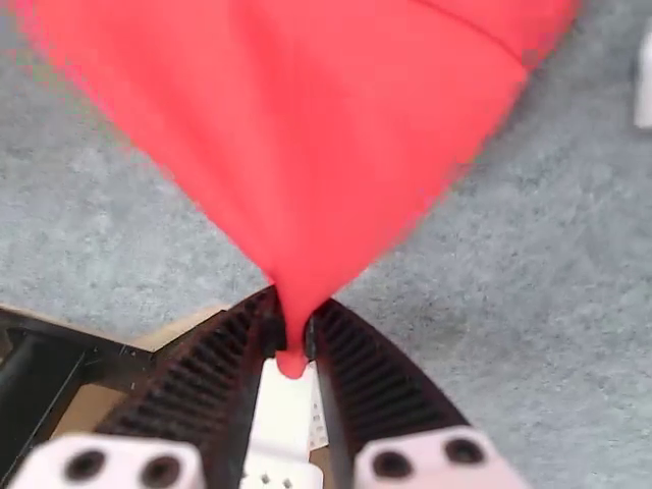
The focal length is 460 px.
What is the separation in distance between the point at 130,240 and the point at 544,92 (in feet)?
0.580

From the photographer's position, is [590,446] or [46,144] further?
[590,446]

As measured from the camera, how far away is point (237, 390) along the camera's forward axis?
0.093m

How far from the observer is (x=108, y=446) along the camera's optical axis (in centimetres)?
7.5

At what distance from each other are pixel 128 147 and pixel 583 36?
16.4 cm

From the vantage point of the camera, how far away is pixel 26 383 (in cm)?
23.5

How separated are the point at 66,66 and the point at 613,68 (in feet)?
0.604

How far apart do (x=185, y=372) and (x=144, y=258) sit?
0.437 ft

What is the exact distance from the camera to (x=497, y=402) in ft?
0.839

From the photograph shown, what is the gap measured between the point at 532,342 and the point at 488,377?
0.032m

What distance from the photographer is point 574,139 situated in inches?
6.47

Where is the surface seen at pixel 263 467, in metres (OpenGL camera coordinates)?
(-0.023, -0.091, -0.185)

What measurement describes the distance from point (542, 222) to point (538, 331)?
2.53 inches

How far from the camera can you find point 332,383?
99 millimetres

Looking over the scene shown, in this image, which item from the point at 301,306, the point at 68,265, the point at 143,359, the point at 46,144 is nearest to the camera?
the point at 301,306

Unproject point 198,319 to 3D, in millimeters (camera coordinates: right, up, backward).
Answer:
(-62, -41, -236)

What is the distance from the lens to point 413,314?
0.728ft

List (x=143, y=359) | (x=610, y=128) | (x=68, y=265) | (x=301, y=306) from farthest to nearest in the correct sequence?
1. (x=143, y=359)
2. (x=68, y=265)
3. (x=610, y=128)
4. (x=301, y=306)

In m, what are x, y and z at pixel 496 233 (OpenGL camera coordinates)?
(0.073, 0.002, -0.191)

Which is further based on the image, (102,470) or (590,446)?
(590,446)

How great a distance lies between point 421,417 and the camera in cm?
8.6

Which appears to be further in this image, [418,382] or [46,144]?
[46,144]

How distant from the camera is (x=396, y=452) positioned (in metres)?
0.076
